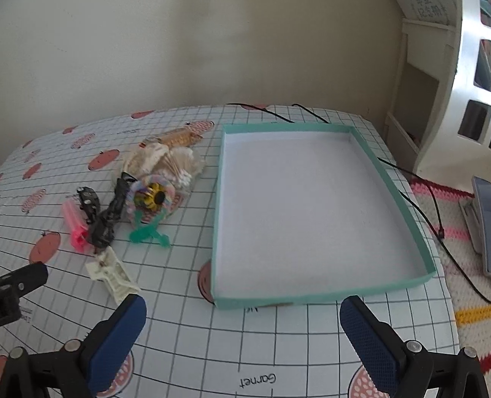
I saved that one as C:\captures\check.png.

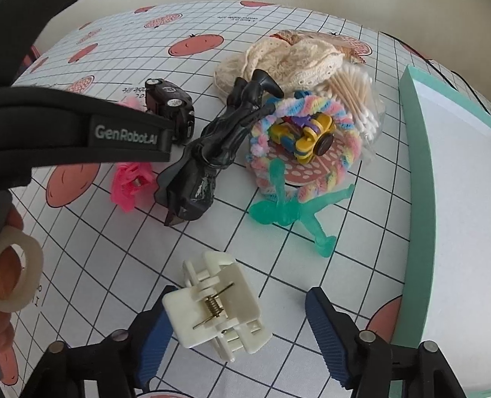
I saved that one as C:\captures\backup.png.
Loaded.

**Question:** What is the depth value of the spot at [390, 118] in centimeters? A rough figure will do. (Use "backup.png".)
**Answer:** 18 cm

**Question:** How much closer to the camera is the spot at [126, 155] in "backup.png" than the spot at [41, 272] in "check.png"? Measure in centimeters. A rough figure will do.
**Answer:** 4 cm

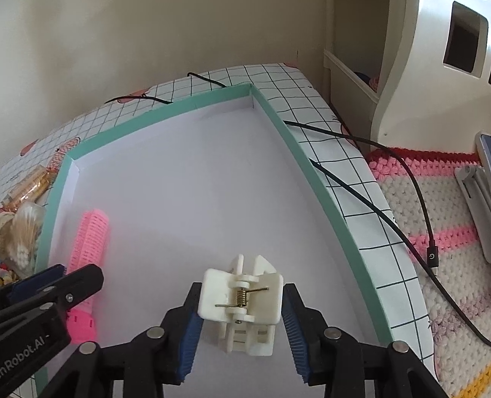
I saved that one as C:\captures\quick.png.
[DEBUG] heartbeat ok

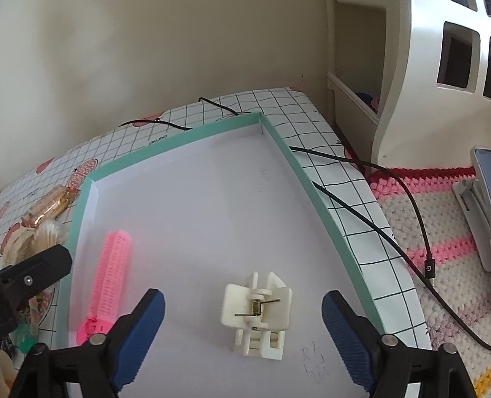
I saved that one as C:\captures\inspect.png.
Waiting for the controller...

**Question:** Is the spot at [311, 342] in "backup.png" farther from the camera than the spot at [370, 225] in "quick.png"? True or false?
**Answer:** false

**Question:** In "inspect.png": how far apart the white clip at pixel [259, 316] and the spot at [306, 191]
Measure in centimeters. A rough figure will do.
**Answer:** 11 cm

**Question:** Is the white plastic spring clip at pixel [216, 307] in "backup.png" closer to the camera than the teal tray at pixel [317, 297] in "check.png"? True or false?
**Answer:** true

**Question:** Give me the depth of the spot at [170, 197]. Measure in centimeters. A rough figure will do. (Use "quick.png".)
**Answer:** 18 cm

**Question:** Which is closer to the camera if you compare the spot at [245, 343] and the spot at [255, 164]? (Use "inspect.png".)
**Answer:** the spot at [245, 343]

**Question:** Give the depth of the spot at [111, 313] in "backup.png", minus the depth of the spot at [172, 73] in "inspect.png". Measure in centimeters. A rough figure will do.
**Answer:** -28 cm

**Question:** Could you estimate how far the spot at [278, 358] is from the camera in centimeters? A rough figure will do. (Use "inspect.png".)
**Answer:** 11 cm

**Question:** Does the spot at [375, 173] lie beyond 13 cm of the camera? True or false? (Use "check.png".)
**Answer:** true

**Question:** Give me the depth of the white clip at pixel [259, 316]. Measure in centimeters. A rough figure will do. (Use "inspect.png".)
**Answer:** 10 cm

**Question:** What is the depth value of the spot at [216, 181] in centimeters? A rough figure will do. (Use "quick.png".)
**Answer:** 19 cm

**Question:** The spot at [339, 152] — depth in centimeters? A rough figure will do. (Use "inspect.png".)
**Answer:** 24 cm

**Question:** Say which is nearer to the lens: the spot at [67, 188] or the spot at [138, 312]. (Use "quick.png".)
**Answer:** the spot at [138, 312]

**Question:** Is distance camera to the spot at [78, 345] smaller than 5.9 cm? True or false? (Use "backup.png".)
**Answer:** false

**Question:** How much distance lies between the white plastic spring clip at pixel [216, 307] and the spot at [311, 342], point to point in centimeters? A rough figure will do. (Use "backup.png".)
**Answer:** 7 cm

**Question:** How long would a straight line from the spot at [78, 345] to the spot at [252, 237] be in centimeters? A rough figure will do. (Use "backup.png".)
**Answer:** 14 cm

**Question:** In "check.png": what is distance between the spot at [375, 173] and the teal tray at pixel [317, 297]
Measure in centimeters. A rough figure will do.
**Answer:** 22 cm

